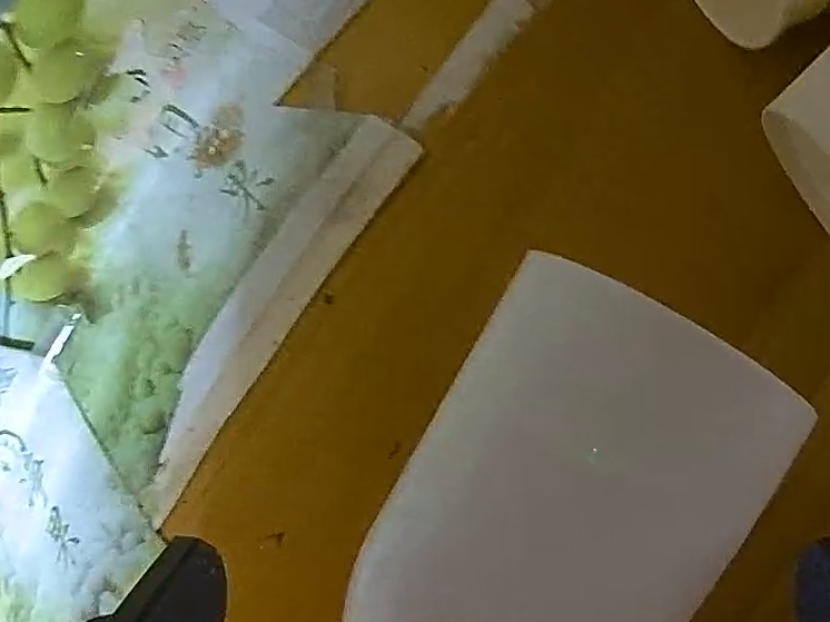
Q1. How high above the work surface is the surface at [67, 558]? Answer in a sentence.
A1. Its height is 0.0 centimeters.

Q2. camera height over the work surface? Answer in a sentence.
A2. It's 16.1 centimeters up.

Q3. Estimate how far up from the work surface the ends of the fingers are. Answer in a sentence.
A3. I'd estimate 3.4 centimeters.

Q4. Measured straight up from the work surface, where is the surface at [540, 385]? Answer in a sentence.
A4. It's 5.2 centimeters up.

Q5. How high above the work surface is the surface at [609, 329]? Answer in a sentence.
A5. Its height is 5.3 centimeters.

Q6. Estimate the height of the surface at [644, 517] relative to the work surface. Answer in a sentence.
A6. Its height is 4.6 centimeters.

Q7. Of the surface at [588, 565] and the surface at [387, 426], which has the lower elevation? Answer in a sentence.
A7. It's the surface at [387, 426].

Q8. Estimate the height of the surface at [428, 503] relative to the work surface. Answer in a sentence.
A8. Its height is 4.9 centimeters.

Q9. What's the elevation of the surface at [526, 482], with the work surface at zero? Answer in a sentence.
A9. Its height is 5.1 centimeters.

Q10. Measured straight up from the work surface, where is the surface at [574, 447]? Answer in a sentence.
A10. Its height is 5.1 centimeters.

